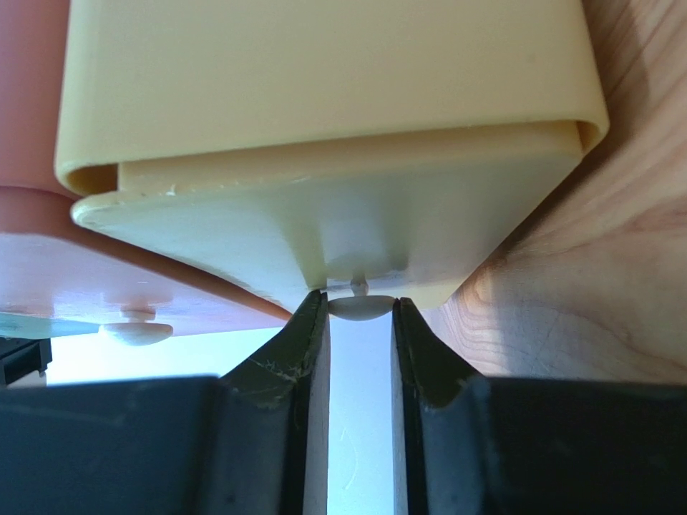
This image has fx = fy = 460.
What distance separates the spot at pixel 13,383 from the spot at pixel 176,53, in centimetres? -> Just about 42.9 centimetres.
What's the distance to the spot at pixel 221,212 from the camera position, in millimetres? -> Around 69 millimetres.
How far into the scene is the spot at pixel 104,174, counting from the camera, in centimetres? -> Approximately 6.3 centimetres.
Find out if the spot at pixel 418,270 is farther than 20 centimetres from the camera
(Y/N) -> N
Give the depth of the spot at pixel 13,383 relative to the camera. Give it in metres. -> Its depth is about 0.385 metres.
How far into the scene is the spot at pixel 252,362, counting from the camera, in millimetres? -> About 93 millimetres from the camera.
